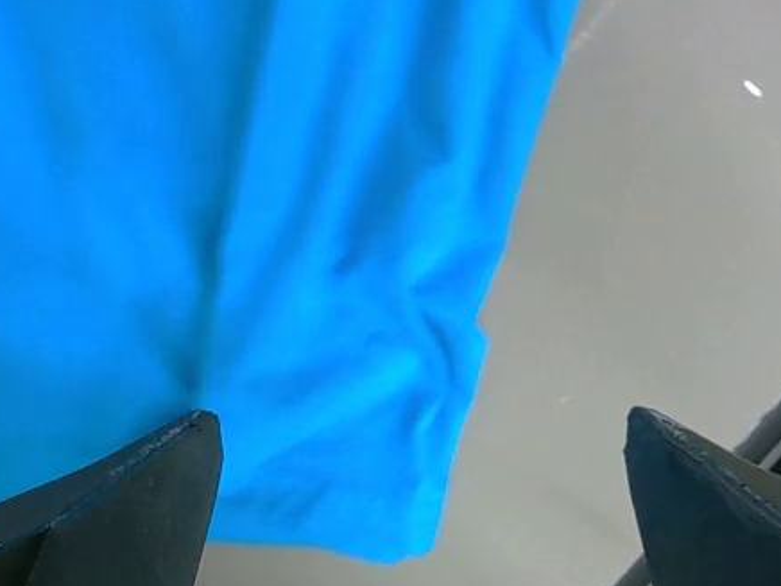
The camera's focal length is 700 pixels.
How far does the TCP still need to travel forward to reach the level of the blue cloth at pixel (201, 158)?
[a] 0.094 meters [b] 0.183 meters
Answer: a
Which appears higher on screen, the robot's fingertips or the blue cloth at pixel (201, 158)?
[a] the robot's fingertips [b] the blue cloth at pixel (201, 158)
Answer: b
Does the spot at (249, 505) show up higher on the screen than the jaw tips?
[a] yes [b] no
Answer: b
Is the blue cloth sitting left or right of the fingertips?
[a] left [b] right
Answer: a
